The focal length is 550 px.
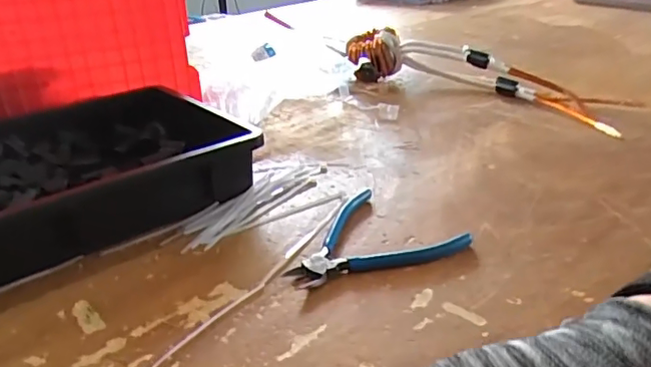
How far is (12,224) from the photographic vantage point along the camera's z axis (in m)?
0.405

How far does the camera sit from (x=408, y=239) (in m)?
0.466

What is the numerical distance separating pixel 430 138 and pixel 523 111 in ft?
0.507

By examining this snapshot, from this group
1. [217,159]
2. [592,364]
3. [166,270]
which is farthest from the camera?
[217,159]

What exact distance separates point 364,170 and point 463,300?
22.4 centimetres

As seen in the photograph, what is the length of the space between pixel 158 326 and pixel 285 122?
15.43 inches

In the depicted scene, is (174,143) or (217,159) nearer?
(217,159)

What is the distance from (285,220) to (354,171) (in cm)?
11.5

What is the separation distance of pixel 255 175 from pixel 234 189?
5.0cm

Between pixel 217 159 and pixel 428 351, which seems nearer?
pixel 428 351

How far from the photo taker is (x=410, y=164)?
59.7 centimetres

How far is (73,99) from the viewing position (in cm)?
66.4

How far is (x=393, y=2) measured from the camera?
59.05 inches

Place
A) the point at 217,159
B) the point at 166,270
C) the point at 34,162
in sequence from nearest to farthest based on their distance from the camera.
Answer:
the point at 166,270 < the point at 217,159 < the point at 34,162

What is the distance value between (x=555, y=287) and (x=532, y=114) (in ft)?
1.202

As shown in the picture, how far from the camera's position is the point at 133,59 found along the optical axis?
0.668 m

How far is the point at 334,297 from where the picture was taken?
401 mm

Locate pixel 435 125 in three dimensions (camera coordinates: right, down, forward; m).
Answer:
(0.137, -0.072, 0.695)

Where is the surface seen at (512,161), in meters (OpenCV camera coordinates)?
(0.199, -0.023, 0.592)

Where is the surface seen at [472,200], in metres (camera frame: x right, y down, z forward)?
(0.137, 0.015, 0.519)

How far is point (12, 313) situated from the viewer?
40.2cm

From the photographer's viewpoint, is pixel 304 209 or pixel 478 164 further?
pixel 478 164

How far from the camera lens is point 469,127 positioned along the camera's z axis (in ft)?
2.249
